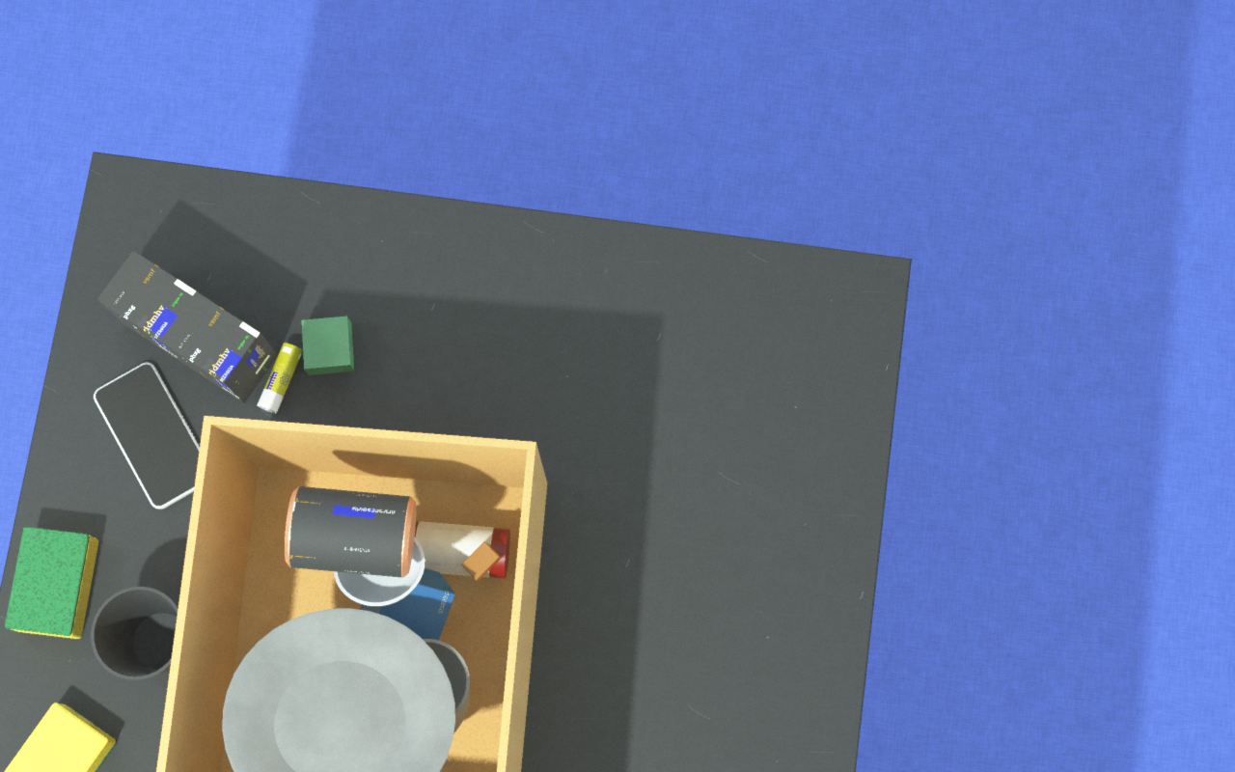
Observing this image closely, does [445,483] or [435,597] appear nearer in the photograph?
[435,597]

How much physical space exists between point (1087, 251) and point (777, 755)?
4.119ft

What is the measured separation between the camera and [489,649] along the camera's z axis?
182.1 centimetres

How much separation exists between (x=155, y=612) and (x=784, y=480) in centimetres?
64.2

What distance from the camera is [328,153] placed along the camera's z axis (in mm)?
2819

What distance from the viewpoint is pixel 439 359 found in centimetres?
188.9

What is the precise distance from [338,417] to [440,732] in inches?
15.33

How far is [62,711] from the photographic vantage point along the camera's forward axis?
1.778 metres

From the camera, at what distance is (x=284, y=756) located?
1.623 meters

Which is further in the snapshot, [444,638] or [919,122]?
[919,122]

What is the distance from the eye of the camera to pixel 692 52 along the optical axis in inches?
112.21

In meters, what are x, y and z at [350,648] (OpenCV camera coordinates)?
(-0.243, 0.239, 1.673)

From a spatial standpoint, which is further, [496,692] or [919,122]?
[919,122]

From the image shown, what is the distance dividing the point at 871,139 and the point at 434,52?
689 mm

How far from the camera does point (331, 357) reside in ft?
6.111

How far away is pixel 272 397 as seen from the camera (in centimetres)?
186.1

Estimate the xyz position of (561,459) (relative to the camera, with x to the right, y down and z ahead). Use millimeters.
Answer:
(-57, 75, 1865)
